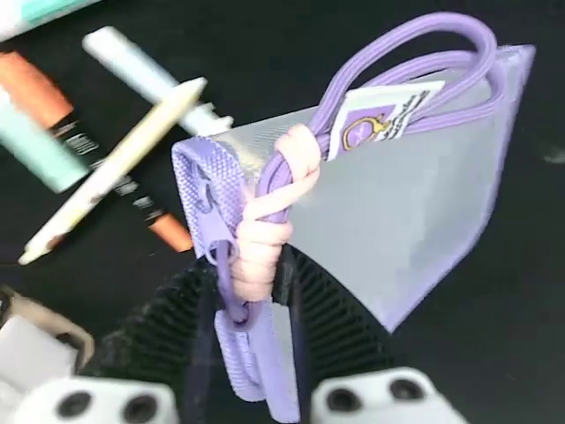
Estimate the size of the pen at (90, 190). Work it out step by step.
Actual span ≈ 14.5 cm
Opposite edges: (20, 263), (201, 78)
Span in pixels = √((201 − 20)² + (263 − 78)²) = 259 px
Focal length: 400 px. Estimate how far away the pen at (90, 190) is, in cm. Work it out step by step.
Distance = focal length × actual span / span in pixels = 400 × 14.5 / 259 = 22.4 cm
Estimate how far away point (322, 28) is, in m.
0.232
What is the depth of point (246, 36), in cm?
22.7
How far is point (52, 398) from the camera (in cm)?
7.0
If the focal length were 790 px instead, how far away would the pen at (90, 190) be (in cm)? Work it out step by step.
Distance = focal length × actual span / span in pixels = 790 × 14.5 / 259 = 44.2 cm
